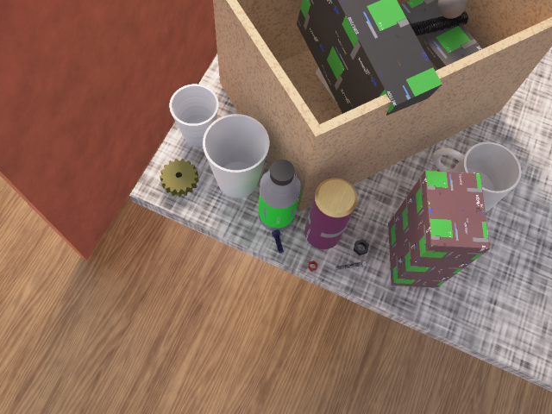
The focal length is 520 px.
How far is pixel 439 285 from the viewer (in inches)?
28.71

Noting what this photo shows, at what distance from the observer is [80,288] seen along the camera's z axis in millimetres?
1464

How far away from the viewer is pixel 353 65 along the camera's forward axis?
653 mm

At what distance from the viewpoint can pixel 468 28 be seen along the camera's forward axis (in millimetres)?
826

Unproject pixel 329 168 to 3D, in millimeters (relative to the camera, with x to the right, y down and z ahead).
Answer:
(69, -50, 684)

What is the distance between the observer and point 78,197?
1.295 meters

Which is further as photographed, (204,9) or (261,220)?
(204,9)

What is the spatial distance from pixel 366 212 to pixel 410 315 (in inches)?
6.32

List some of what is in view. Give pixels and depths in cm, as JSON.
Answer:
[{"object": "cup", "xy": [236, 152], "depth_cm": 78.0}, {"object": "can", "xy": [330, 213], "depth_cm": 63.6}, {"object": "bottle", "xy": [279, 196], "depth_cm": 66.2}, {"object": "gear", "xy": [174, 179], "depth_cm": 77.0}]

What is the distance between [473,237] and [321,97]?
0.372 metres

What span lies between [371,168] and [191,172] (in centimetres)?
26.7

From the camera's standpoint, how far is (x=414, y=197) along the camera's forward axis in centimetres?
65.3

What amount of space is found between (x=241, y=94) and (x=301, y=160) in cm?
18.1

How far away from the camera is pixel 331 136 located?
598mm

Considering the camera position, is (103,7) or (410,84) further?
(103,7)

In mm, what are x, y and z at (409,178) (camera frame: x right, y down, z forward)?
(205, -44, 809)

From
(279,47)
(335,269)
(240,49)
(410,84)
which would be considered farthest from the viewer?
(279,47)

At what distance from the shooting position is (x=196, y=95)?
77.8cm
